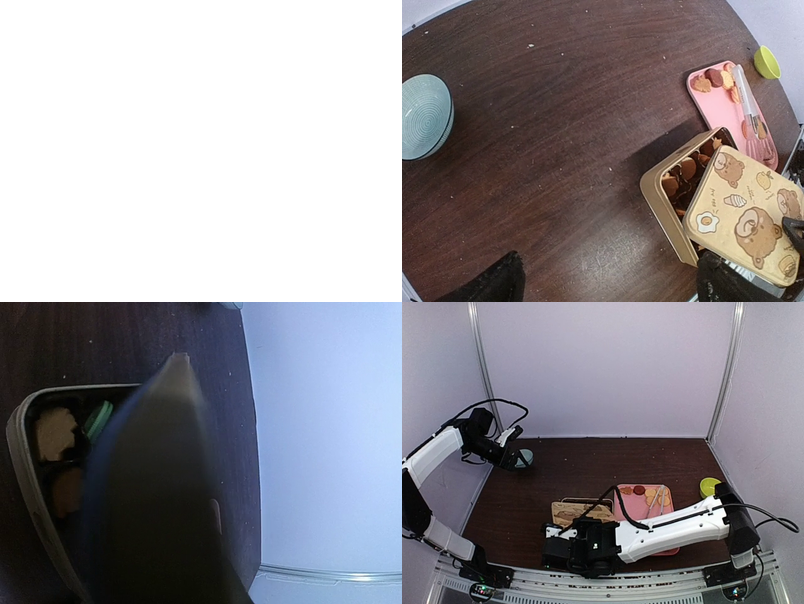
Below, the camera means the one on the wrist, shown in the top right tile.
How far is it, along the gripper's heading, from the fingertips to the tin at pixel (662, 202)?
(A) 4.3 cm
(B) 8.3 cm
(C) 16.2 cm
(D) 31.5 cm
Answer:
C
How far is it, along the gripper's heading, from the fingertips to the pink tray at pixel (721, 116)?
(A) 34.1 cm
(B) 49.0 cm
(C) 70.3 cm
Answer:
A
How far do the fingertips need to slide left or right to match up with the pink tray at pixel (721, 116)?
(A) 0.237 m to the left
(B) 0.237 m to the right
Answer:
B
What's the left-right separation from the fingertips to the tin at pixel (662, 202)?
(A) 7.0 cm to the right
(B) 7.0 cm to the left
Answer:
A
